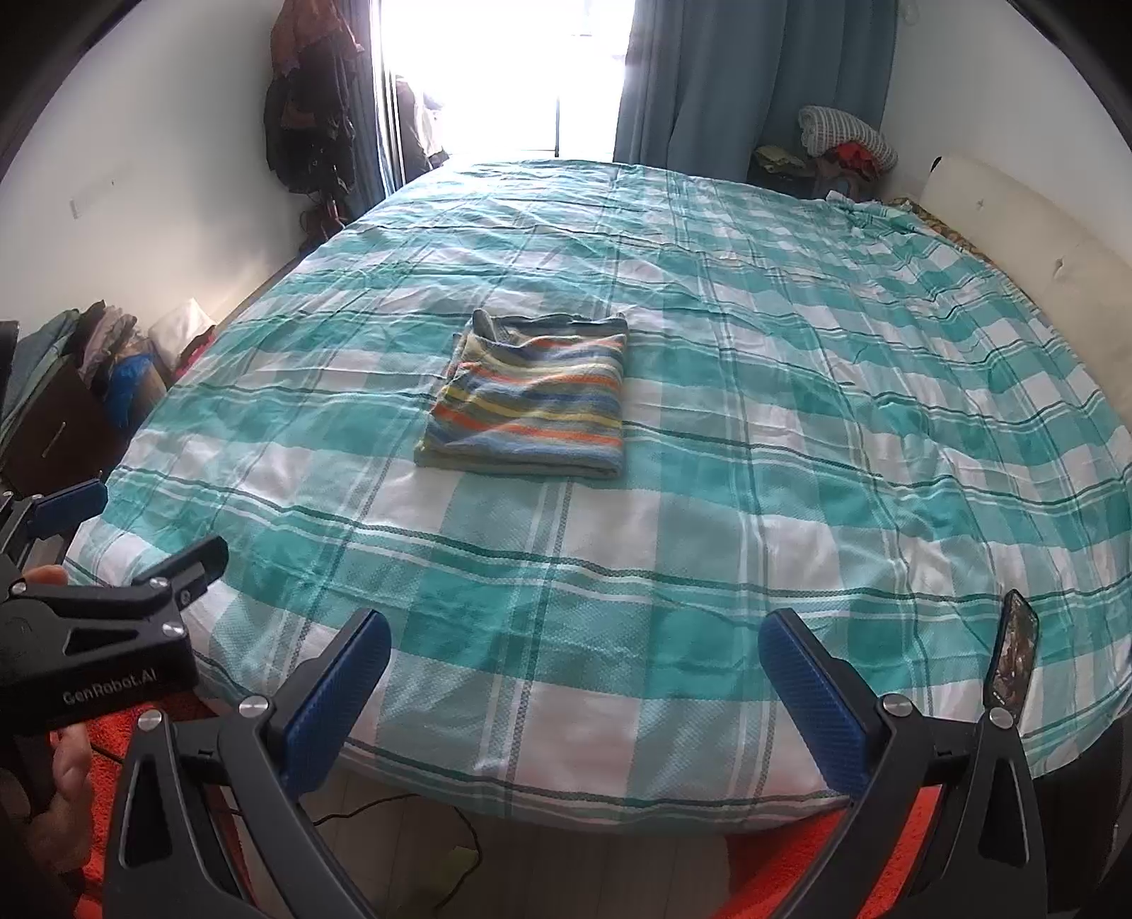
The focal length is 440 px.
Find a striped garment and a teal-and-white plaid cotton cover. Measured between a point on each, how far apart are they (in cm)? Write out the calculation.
Striped garment: pixel (528, 400), depth: about 42.8 cm
Teal-and-white plaid cotton cover: pixel (862, 435), depth: about 45.6 cm
Gap across the image: about 40.9 cm
Depth gap = 45.6 - 42.8 = 2.8 cm
Straight-line distance = sqrt(gap across the image^2 + depth gap^2) = sqrt(40.9^2 + 2.8^2) = 41.0 cm
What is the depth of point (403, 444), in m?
0.403
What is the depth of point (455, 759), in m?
0.238
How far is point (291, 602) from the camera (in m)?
0.287
